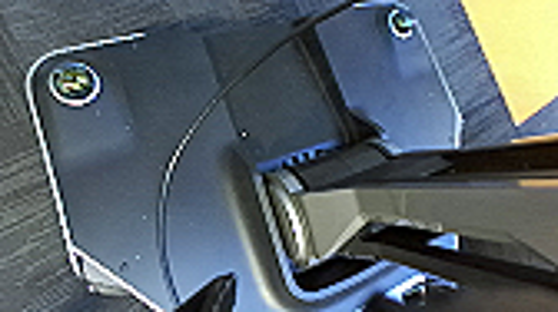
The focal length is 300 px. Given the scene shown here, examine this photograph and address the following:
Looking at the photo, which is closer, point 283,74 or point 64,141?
point 64,141

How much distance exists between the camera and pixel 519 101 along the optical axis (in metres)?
1.093

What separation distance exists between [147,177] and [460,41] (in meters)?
1.117

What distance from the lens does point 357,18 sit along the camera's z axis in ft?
1.735

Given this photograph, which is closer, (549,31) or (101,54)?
(101,54)

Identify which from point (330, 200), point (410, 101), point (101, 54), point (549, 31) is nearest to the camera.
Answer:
point (330, 200)

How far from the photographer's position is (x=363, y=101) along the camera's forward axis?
19.59 inches

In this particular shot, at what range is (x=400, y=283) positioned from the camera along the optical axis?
430mm

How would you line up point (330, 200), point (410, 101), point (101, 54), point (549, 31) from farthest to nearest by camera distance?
1. point (549, 31)
2. point (410, 101)
3. point (101, 54)
4. point (330, 200)

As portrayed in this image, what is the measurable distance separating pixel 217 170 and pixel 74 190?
0.169 metres

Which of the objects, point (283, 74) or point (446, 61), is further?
point (446, 61)

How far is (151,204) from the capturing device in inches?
14.58

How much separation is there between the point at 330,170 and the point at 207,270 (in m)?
0.196

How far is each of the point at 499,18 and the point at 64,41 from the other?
1.308m

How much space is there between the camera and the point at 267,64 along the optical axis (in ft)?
1.603

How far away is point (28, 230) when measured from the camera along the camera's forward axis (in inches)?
22.37

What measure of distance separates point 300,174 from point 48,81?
328mm

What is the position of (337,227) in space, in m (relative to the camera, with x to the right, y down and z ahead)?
(0.061, 0.063, 0.294)

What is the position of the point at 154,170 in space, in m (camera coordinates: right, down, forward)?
(-0.154, 0.009, 0.380)

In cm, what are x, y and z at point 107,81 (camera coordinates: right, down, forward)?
(-21.7, -10.8, 38.4)

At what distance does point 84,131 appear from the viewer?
364 mm

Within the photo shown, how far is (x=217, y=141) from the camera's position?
1.351ft

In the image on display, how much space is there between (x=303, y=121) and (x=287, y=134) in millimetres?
38
